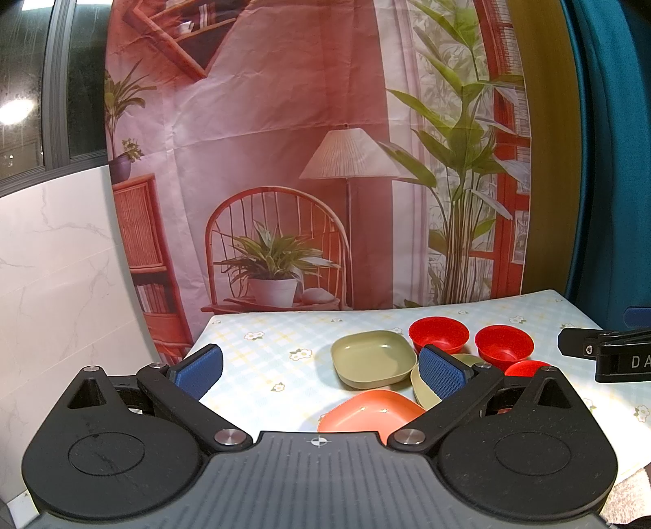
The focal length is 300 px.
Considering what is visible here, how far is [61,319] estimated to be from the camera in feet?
2.337

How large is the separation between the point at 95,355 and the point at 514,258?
1352 millimetres

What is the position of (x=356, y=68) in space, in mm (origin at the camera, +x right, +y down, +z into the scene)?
(76, -439, 550)

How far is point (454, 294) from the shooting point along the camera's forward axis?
739 mm

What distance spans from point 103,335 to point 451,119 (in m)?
1.236

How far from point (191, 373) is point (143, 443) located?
5.6cm

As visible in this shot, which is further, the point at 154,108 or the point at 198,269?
the point at 198,269

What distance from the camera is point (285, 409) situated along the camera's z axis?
446 millimetres

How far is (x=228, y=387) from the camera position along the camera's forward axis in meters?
0.505

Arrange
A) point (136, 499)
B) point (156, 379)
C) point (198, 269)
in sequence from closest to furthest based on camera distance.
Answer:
point (136, 499) → point (156, 379) → point (198, 269)

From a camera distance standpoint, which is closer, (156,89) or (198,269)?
(156,89)

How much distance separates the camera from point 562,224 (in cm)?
63.8

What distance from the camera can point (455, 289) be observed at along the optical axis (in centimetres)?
73.3

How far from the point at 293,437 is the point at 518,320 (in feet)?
2.283

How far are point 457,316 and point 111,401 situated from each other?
686 millimetres

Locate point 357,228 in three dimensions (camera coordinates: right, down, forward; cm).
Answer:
(8.3, -10.1, 71.2)

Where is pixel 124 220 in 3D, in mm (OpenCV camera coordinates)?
(-581, -153, 756)

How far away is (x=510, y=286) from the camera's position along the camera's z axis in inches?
27.56

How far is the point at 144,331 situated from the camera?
101.9 cm

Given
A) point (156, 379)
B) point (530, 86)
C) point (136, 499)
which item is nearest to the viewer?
point (136, 499)

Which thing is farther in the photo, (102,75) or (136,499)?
(102,75)

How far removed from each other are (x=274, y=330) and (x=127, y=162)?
609mm

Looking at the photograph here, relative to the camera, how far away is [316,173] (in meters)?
0.666
